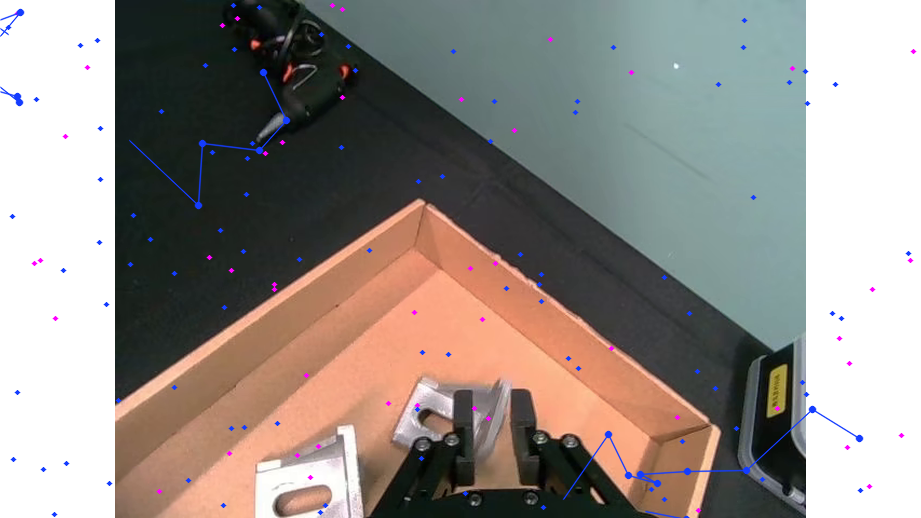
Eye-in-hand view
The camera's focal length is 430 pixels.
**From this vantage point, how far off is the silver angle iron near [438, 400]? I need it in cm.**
21.1

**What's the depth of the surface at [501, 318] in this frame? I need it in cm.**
26.0

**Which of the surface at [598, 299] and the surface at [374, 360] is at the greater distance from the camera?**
surface at [598, 299]

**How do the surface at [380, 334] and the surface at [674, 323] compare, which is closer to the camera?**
surface at [380, 334]

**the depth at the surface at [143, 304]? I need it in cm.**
21.1

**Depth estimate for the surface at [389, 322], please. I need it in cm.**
23.9

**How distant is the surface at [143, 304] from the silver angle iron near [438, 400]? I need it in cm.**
15.5

